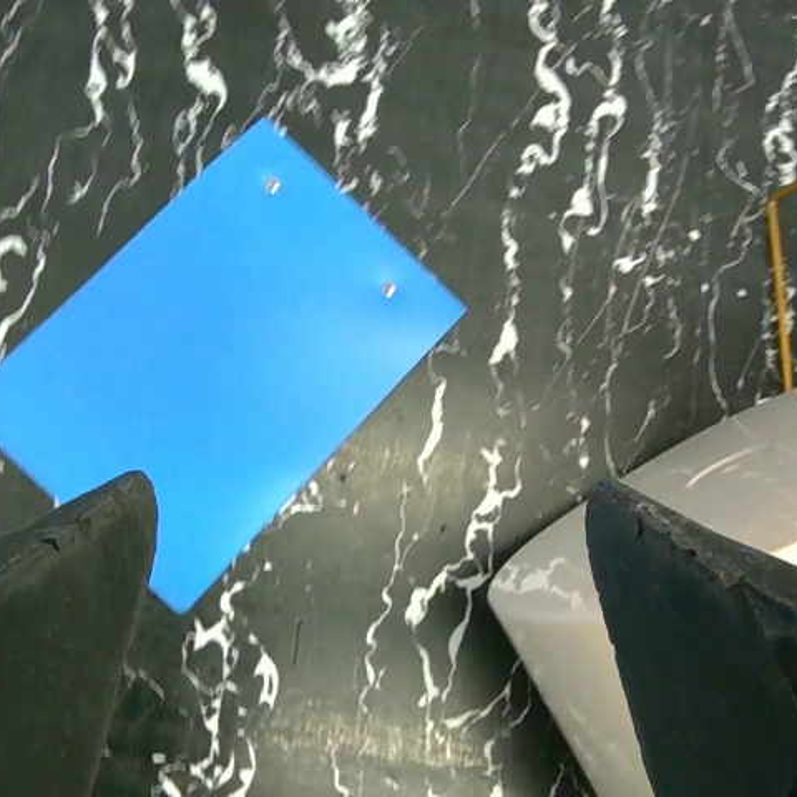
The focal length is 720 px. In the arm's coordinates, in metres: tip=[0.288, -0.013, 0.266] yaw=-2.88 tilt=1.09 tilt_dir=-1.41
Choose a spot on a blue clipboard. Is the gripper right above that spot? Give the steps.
Blue clipboard: at (224, 352)
Spot straight below the gripper: (289, 531)
Error right in the picture ≈ -0.038 m
Error up in the picture ≈ 0.097 m
Picture right, in the arm's axes = (cos(yaw), sin(yaw)) = (cos(-2.88), sin(-2.88)) = (-0.966, -0.259)
Picture up, in the arm's axes = (-sin(yaw), cos(yaw)) = (0.259, -0.966)
Move = error right × picture right + error up × picture up = -0.038 × (-0.966, -0.259) + 0.097 × (0.259, -0.966) = (0.062, -0.084) m
New position = tip + move = (0.288, -0.013) + (0.062, -0.084) = (0.350, -0.097) m
Length of the move = √(0.062² + (-0.084)²) = 0.104 m
Lined up (within 0.02 m)? 0.104 ≥ 0.02, so no
